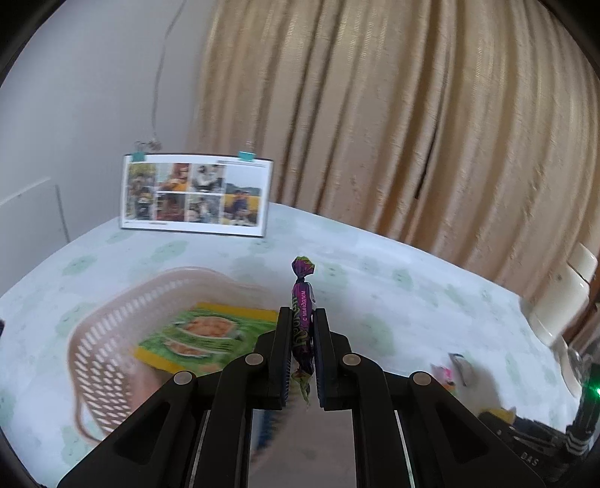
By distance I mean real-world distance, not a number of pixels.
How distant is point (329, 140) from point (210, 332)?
782 mm

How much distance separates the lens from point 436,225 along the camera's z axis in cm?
76.8

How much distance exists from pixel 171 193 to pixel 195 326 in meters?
0.298

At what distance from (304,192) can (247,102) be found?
46.6cm

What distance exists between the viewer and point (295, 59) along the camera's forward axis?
2.101ft

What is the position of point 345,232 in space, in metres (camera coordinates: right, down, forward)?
(0.090, -0.043, 0.461)

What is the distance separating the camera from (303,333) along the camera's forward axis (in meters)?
0.103

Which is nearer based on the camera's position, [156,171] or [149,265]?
[149,265]

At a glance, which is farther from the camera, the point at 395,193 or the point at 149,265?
the point at 395,193

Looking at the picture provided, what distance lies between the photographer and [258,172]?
15.22 inches

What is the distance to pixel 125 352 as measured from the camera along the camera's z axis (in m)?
0.141

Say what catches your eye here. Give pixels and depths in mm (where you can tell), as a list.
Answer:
- pink perforated basket (101,361)
- purple wrapped candy (302,300): 119 mm
- photo card (195,195): 370 mm

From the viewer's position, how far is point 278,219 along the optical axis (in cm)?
48.0

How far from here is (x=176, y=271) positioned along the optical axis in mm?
191

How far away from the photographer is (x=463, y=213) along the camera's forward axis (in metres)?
0.780

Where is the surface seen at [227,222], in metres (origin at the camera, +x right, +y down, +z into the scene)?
(-0.131, -0.057, 0.398)

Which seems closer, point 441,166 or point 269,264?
point 269,264

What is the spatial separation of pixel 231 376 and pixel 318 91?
0.911 metres
